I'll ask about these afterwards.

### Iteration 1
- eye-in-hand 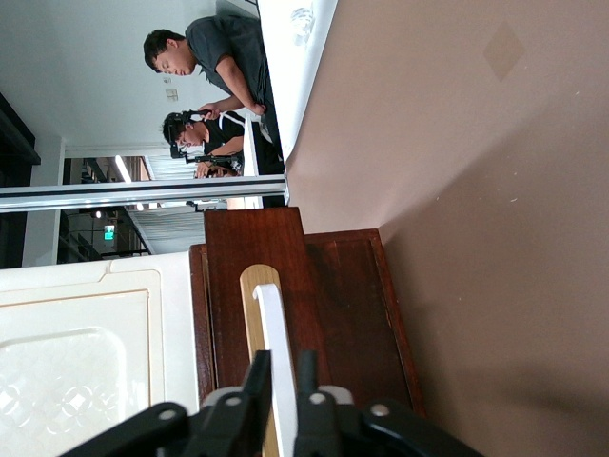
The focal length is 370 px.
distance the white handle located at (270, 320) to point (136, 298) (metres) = 0.17
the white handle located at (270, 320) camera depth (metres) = 0.24

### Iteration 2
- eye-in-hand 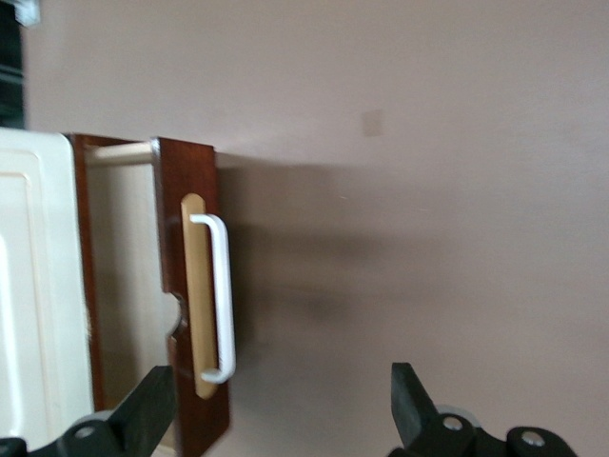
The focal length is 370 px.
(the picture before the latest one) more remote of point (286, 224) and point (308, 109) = point (308, 109)
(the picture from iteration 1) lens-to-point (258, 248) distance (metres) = 0.30
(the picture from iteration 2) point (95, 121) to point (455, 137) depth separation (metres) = 0.23
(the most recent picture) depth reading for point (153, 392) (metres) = 0.13
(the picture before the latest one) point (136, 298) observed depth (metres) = 0.35
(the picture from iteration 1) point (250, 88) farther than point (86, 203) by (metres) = 1.16
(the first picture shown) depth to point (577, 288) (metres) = 0.18
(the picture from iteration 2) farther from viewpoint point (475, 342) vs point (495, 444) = point (475, 342)
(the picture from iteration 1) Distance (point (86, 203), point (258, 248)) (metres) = 0.60
